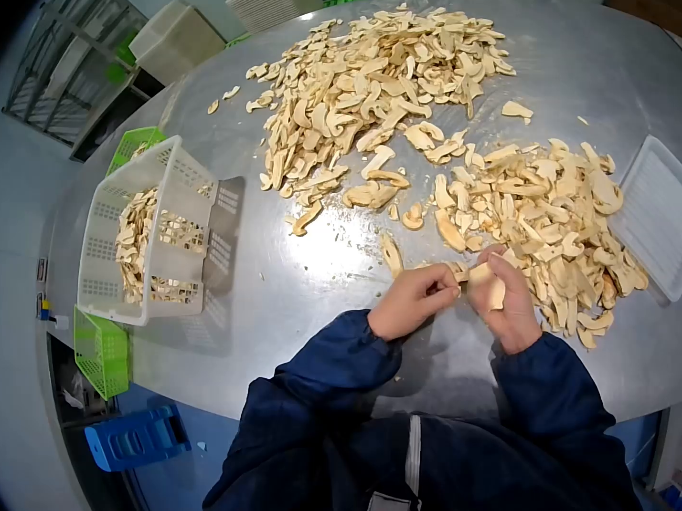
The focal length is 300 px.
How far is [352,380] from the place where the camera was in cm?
32.7

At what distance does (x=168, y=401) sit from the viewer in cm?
159.1

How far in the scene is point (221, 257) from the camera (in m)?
0.577

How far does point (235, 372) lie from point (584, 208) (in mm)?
667

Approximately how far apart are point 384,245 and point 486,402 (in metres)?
0.286

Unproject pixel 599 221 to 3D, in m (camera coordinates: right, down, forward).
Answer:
(0.384, -0.062, 0.314)

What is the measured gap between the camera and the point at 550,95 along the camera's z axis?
0.400 meters

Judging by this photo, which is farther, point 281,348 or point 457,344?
point 281,348

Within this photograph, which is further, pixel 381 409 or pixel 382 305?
pixel 381 409

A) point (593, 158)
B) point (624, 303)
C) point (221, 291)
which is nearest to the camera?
point (624, 303)

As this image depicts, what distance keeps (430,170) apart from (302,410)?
403mm

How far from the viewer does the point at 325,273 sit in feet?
1.581

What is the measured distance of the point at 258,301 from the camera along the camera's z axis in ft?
1.722

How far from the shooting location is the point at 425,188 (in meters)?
0.449

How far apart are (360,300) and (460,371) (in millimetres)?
188

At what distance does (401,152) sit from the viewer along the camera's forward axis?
474mm

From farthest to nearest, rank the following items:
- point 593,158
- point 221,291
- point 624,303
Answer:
point 221,291 > point 593,158 > point 624,303

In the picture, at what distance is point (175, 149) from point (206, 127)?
28.8 centimetres

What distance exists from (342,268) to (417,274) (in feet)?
0.521

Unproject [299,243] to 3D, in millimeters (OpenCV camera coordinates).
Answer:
(-73, -21, 510)

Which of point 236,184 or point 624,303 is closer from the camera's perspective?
point 624,303

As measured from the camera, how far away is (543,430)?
24.2cm

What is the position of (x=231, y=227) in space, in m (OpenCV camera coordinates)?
(-0.229, -0.060, 0.581)
